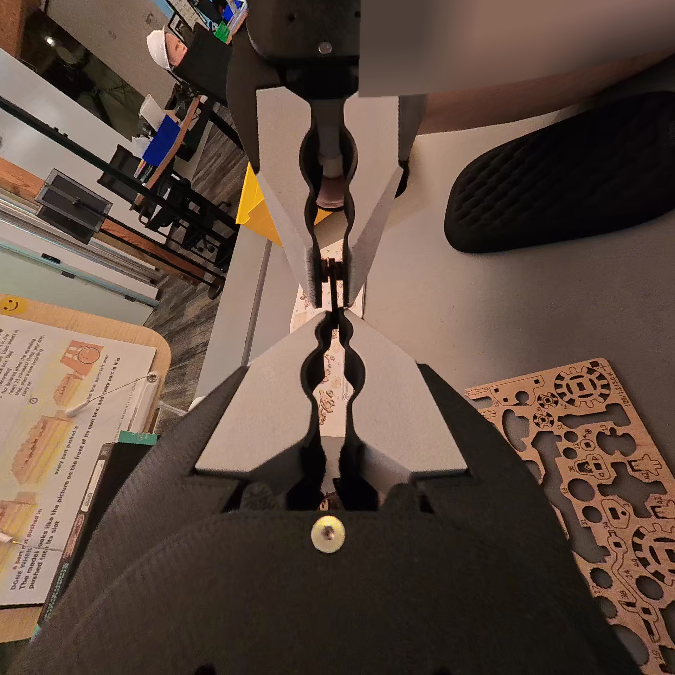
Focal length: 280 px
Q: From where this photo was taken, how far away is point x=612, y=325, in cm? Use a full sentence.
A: In camera coordinates, point x=612, y=325 has a depth of 20.8cm.
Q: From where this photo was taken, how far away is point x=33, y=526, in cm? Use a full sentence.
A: In camera coordinates, point x=33, y=526 has a depth of 30.0cm.
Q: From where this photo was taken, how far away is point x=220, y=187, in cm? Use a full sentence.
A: In camera coordinates, point x=220, y=187 has a depth of 387.6cm.
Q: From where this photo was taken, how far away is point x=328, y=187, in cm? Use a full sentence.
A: In camera coordinates, point x=328, y=187 has a depth of 19.1cm.
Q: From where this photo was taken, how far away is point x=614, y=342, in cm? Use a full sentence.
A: In camera coordinates, point x=614, y=342 has a depth of 20.4cm.
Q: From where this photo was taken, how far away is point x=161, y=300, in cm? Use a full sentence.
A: In camera coordinates, point x=161, y=300 has a depth of 388.1cm.
